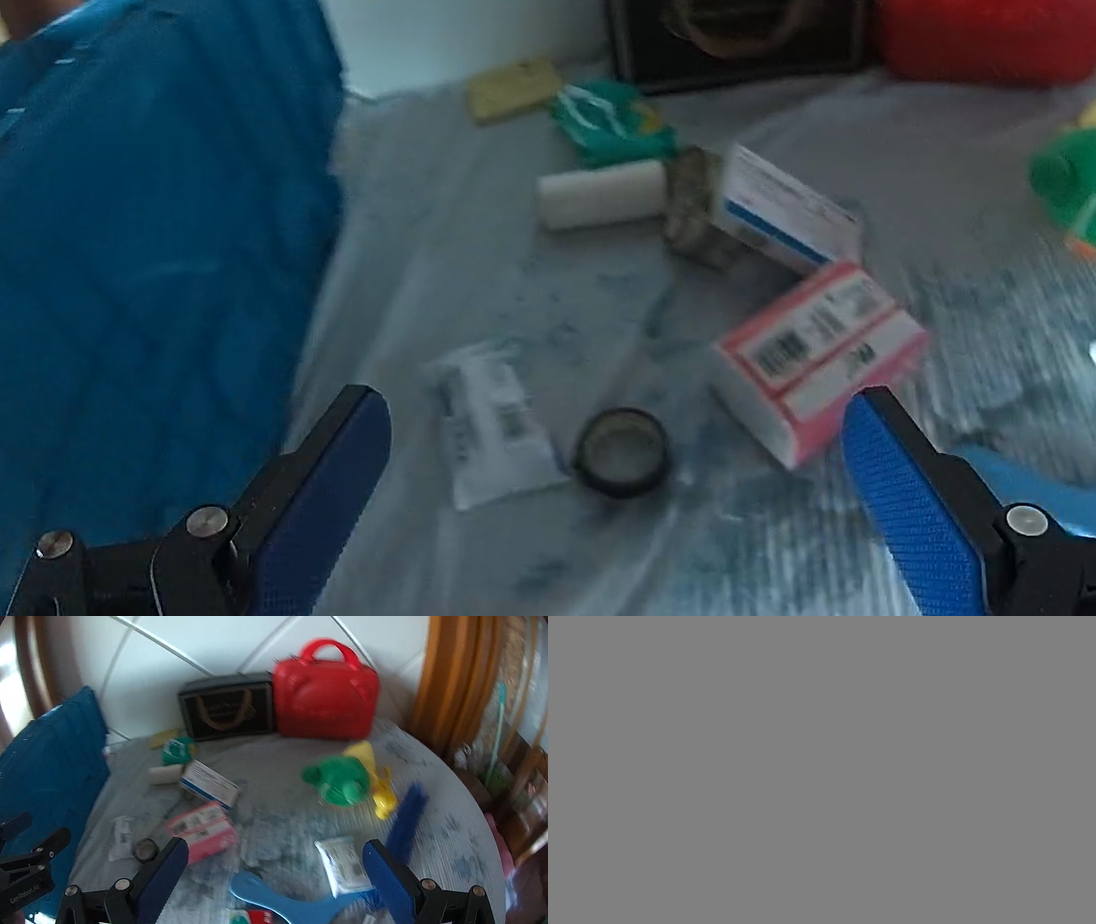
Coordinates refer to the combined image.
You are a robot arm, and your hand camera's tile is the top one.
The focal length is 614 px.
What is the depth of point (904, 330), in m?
0.337
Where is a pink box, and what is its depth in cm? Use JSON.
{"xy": [817, 355], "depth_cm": 32.7}
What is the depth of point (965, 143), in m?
0.527
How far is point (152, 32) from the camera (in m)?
0.242
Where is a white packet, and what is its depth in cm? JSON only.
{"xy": [489, 424], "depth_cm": 36.4}
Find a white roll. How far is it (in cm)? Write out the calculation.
Location: (599, 196)
Edges: (538, 206), (667, 187)
Apparent size = sqrt((667 - 538)**2 + (206 - 187)**2) = 130 px
Real size ~ 10.4 cm
Distance = focal length * real size / apparent size = 614 * 10.4 / 130 = 49.1 cm
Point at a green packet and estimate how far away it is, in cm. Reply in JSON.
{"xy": [605, 124], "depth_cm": 55.9}
